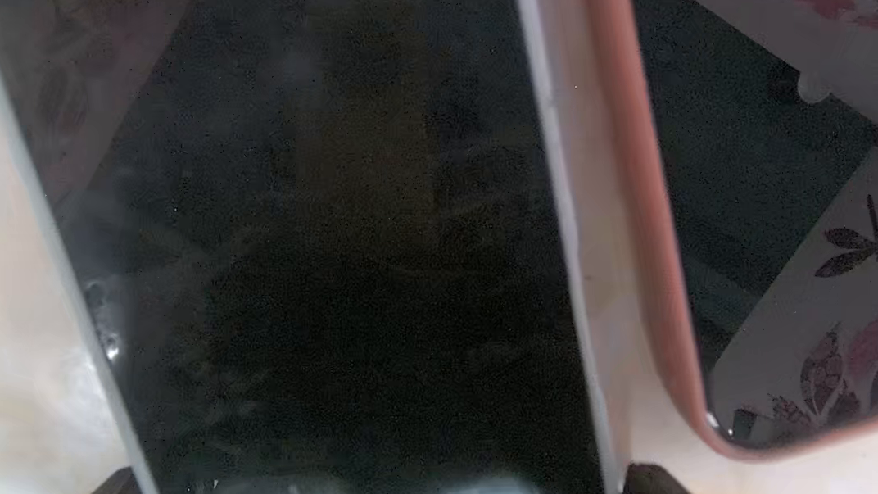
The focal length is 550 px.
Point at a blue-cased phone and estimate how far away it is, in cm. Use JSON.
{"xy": [313, 143], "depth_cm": 7.5}
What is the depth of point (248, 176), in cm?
7.5
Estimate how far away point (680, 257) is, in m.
0.084
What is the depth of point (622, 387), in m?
0.098
